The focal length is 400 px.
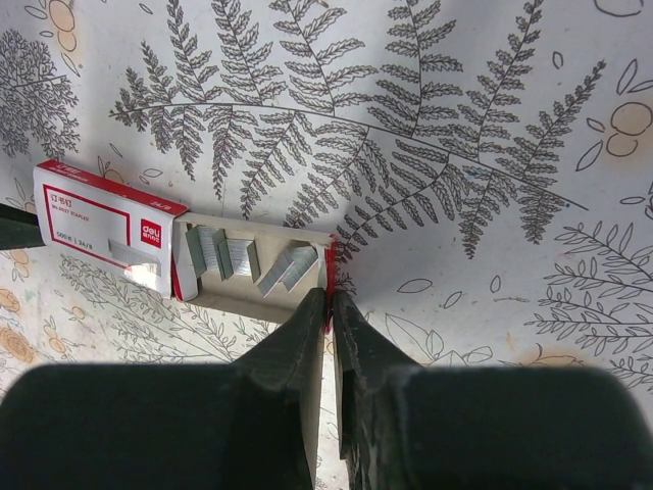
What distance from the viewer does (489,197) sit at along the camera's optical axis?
4.63 inches

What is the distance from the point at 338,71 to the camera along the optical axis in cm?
11.7

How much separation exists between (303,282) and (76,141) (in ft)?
0.364

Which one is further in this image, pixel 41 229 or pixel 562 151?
pixel 41 229

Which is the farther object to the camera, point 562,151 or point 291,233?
point 291,233

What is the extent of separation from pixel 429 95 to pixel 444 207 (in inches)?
1.32

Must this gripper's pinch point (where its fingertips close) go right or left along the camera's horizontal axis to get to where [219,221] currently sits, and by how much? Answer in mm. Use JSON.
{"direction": "left", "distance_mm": 41}

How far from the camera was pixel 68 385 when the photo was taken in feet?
0.109

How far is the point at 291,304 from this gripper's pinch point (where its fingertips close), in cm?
2.0

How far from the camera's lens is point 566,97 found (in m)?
0.101

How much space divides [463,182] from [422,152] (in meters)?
0.015

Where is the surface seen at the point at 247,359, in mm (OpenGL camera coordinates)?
(-17, -23, -83)

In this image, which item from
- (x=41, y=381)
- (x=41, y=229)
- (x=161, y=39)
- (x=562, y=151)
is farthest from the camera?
(x=41, y=229)

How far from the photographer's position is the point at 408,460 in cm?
3.0

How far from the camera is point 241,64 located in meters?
0.126

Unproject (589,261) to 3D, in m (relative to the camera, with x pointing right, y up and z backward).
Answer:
(0.076, -0.004, -0.116)

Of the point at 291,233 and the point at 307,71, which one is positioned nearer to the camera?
the point at 307,71

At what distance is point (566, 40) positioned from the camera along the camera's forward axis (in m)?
0.096

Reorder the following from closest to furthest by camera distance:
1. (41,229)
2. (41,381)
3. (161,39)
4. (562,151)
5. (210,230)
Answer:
(41,381), (562,151), (161,39), (210,230), (41,229)

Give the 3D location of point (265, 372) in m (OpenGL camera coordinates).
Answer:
(-0.012, -0.023, -0.075)

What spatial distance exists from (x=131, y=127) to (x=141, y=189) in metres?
0.025

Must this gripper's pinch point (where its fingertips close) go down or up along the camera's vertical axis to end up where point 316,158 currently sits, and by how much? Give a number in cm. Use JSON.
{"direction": "up", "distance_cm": 4.8}

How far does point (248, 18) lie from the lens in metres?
0.119

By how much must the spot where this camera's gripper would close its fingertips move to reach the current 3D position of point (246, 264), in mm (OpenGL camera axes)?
(-32, 13, -9)

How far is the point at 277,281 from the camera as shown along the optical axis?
15.4cm

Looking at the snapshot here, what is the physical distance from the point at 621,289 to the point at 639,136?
4.4 cm

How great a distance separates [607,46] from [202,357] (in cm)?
19.3
